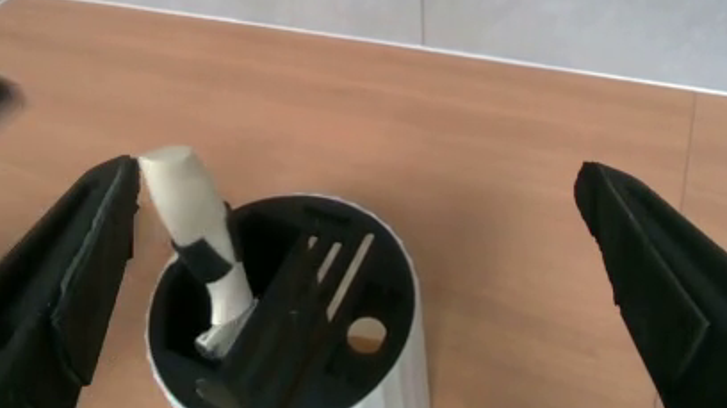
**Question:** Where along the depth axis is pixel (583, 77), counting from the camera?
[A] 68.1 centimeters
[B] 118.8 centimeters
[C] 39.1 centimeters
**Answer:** A

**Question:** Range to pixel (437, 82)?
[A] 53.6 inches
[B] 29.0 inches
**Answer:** B

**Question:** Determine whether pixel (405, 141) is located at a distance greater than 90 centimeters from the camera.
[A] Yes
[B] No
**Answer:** B

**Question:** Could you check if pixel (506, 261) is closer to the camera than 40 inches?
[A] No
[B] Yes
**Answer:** B

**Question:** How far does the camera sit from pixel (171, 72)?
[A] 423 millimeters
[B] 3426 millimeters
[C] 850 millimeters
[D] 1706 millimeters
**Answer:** C

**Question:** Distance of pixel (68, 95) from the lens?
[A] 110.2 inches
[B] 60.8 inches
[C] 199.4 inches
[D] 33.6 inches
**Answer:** D

